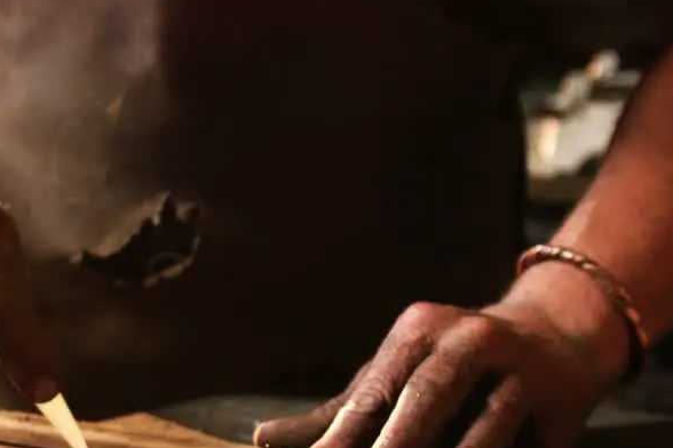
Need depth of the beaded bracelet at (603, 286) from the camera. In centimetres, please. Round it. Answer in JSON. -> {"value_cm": 103}
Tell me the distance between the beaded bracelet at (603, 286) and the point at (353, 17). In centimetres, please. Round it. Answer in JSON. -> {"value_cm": 21}
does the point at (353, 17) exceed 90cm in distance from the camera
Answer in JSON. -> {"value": true}
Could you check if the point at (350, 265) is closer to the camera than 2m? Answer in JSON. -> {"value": true}
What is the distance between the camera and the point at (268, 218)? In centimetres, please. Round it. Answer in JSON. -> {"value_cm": 112}
